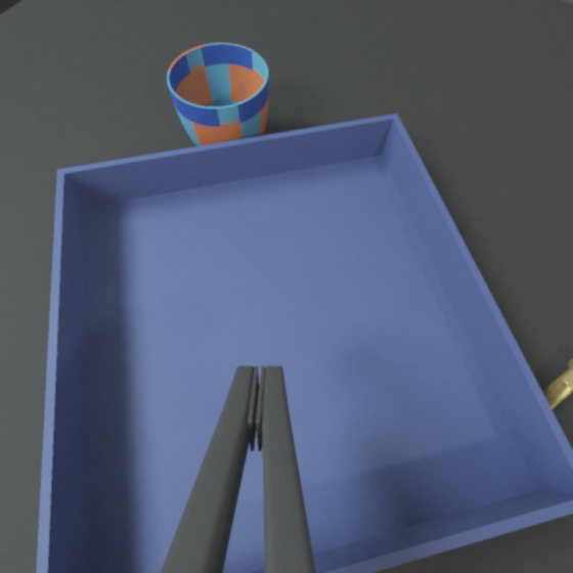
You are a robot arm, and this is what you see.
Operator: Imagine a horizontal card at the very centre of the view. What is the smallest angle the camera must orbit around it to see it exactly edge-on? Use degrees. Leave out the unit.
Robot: 64
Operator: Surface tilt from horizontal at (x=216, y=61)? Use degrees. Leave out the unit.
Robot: 88
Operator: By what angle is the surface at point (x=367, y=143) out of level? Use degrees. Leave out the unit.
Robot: 90
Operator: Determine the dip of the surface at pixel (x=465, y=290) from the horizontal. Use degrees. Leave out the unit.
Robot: 90
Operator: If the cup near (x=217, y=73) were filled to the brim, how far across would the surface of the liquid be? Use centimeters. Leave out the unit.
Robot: 5
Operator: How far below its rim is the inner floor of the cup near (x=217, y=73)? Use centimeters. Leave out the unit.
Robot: 4
